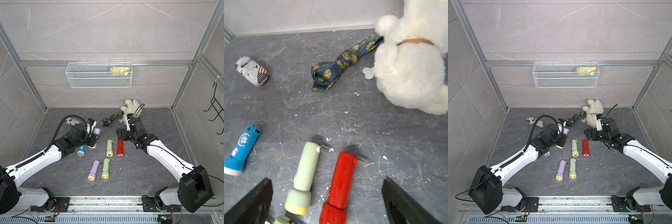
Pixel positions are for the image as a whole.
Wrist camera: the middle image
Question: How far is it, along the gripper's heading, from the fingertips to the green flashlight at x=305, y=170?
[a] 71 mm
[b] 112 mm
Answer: [b]

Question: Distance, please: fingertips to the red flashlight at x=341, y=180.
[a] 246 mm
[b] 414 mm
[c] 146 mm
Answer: [c]

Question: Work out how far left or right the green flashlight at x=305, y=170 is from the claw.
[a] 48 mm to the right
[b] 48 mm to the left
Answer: [b]

